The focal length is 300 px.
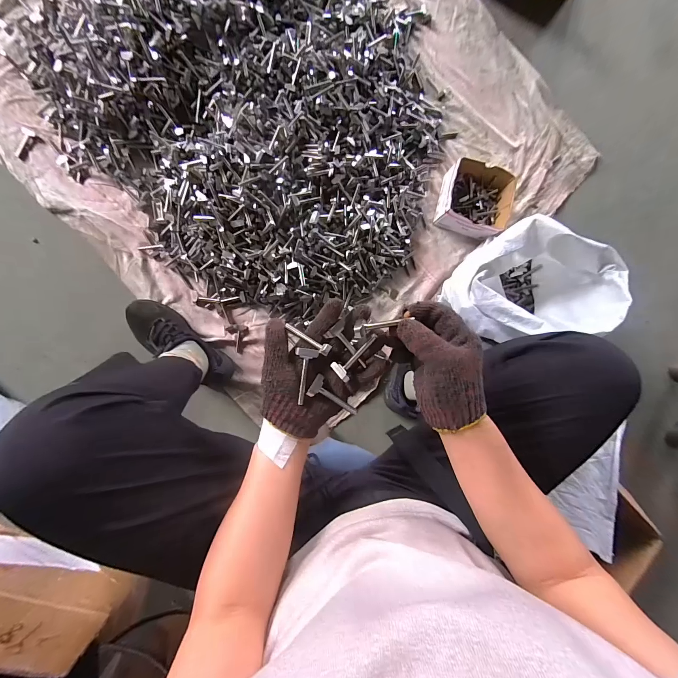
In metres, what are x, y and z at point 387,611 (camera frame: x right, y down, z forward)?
(0.030, 0.172, 0.191)

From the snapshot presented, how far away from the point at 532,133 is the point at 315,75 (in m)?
0.579

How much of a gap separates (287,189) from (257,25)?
324 mm

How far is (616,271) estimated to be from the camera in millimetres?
547

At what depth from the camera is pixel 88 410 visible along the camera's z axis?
296 millimetres

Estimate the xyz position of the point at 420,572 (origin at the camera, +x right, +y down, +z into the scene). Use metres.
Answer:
(0.066, 0.190, 0.246)

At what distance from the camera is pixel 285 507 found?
0.317 m

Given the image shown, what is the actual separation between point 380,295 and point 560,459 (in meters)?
0.463

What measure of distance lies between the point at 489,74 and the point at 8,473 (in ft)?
3.791

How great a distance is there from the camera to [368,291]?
0.711 metres

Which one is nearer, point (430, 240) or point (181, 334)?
point (181, 334)

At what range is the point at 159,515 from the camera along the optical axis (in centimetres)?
29.9

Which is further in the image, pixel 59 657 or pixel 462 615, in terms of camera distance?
pixel 59 657

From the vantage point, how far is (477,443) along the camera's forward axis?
0.284m

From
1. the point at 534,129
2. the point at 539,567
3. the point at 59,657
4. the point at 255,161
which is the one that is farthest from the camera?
the point at 534,129

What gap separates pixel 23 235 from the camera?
615mm

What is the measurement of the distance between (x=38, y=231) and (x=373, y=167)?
71.8 centimetres

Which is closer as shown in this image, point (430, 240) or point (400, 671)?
point (400, 671)

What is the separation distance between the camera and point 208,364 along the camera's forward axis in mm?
585

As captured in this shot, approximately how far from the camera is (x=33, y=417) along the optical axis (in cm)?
26.6

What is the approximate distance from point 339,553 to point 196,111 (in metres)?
0.813

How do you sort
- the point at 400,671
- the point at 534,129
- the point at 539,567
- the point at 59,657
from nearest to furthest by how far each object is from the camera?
1. the point at 400,671
2. the point at 539,567
3. the point at 59,657
4. the point at 534,129

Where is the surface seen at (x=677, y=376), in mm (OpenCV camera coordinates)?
(950, 106, 849)
